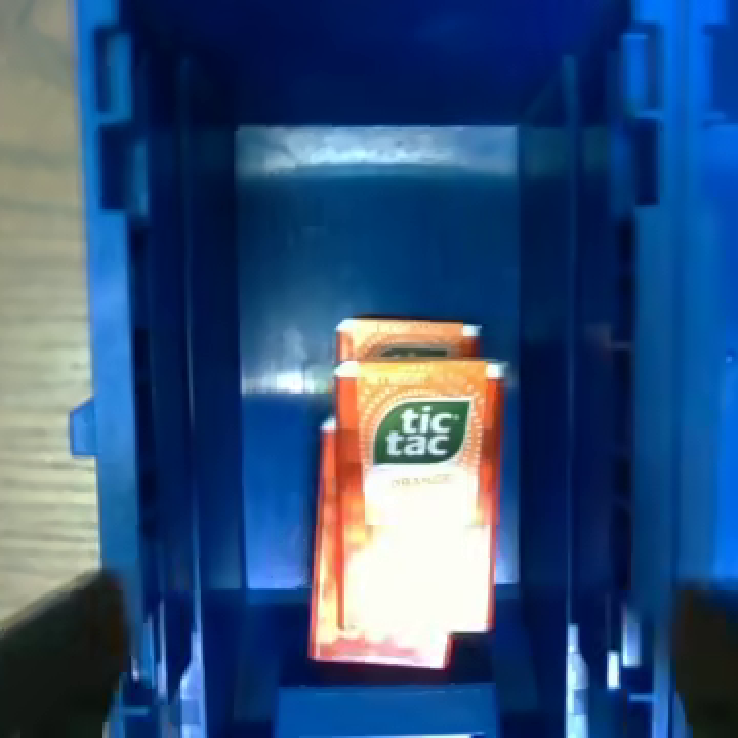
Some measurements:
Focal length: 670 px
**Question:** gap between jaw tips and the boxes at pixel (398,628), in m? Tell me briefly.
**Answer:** About 0.068 m from the boxes.

